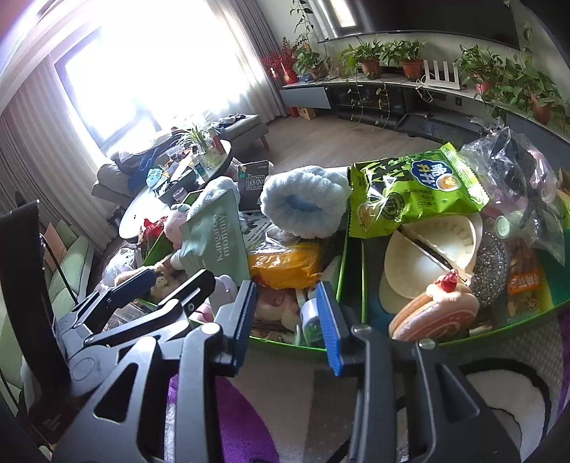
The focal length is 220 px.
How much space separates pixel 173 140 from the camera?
4.263ft

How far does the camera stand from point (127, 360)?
0.177 ft

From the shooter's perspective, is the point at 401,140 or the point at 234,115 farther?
the point at 234,115

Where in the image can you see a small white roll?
[311,317]

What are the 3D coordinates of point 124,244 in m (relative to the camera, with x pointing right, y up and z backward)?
(-1.621, -0.130, -1.742)

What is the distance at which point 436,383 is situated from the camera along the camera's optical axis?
0.044m

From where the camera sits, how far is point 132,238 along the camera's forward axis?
0.786m

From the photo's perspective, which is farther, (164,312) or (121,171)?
(121,171)

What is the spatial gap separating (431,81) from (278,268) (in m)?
1.442

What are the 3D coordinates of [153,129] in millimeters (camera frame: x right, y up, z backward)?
(-1424, 1099, -1833)

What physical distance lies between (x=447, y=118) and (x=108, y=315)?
1579mm

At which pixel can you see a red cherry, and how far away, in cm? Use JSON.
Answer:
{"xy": [448, 282], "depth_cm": 9.4}

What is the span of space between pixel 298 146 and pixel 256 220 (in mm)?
1587

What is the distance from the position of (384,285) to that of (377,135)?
1.524 m

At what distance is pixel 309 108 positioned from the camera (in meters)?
1.951

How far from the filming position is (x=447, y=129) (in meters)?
0.930

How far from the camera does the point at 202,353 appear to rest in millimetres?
62

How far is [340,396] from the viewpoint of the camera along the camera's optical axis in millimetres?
147

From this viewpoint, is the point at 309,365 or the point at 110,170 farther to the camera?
the point at 110,170

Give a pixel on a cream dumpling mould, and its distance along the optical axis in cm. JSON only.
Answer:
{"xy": [428, 249], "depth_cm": 14.3}

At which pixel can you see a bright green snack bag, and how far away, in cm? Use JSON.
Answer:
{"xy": [413, 192], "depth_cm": 15.2}
